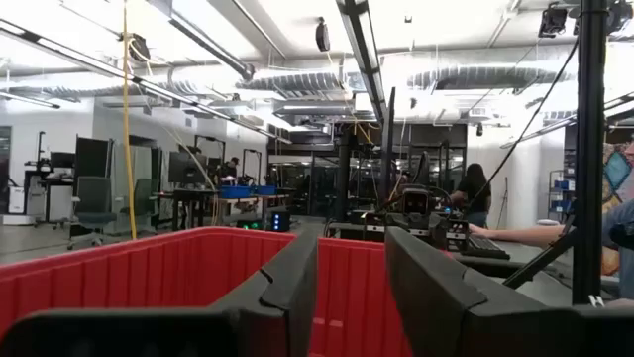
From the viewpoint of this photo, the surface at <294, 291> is six centimetres away.
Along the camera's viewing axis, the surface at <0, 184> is five hundred seven centimetres out.
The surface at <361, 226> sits one hundred twenty-seven centimetres from the camera.
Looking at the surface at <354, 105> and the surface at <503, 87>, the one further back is the surface at <354, 105>.
